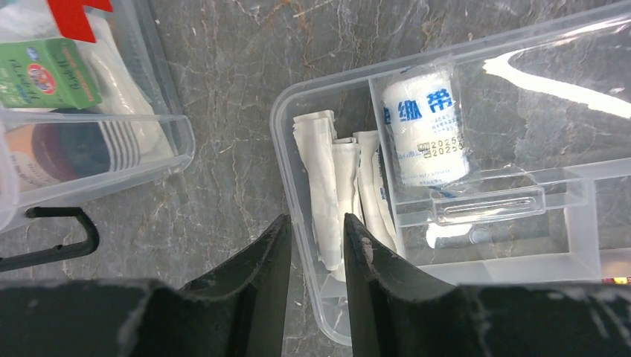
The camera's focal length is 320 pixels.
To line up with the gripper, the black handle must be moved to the right in this image.
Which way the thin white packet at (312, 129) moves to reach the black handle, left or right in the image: left.
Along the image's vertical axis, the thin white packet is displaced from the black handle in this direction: up.
